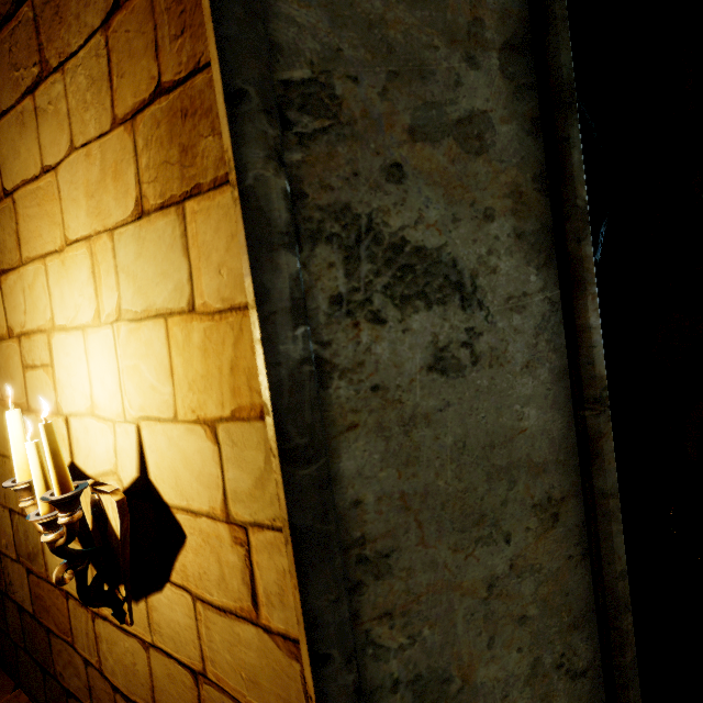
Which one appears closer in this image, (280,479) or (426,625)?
(280,479)

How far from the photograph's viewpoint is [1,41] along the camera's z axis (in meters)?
1.56

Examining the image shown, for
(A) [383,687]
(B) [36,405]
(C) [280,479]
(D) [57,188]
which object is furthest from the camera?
(B) [36,405]

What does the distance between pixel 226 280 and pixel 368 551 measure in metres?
0.80

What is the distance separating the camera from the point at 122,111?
3.90 ft

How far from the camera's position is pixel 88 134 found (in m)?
1.31

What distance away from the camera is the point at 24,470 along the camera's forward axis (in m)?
1.37

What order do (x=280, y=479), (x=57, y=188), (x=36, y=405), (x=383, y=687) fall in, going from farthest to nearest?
(x=36, y=405), (x=57, y=188), (x=383, y=687), (x=280, y=479)

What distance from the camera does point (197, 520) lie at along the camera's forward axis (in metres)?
1.21

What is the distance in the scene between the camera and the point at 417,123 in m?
0.73

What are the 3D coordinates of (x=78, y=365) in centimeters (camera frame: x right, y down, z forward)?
(-118, 6, 152)

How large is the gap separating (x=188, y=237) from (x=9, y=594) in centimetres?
287

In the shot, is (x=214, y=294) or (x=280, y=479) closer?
(x=280, y=479)

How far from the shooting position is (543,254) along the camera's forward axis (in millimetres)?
821

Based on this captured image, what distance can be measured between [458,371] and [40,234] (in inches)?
74.8

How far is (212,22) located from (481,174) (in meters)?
0.58

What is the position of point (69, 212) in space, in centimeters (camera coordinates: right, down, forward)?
(-114, -56, 143)

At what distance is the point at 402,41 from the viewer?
2.38 ft

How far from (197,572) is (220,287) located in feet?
3.30

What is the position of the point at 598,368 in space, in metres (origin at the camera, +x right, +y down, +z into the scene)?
(0.58, 0.04, 0.82)

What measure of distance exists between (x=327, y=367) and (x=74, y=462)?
1.61 metres

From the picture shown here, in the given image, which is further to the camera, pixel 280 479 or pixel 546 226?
pixel 546 226

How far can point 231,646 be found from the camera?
3.90 ft
